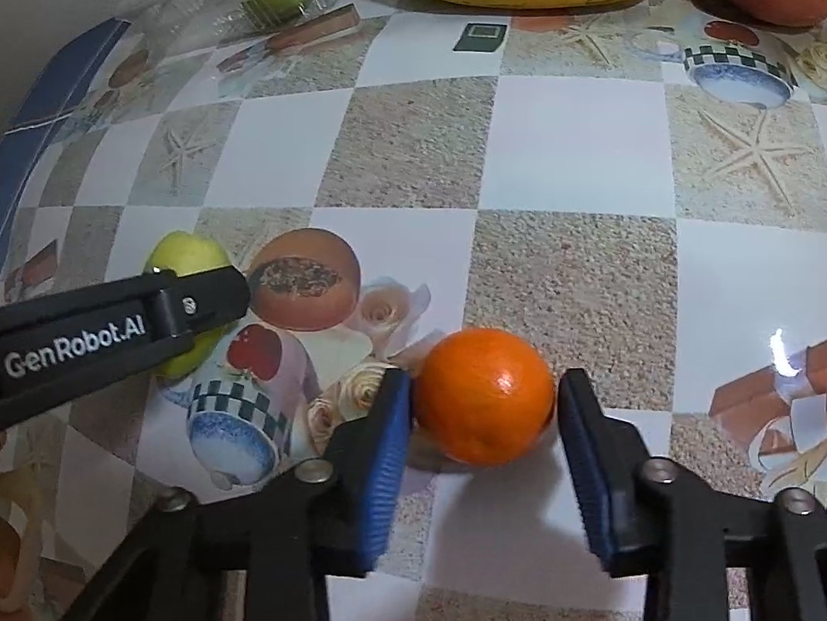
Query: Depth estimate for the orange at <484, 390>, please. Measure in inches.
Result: About 4.2 in
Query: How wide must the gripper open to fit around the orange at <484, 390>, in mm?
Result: About 33 mm
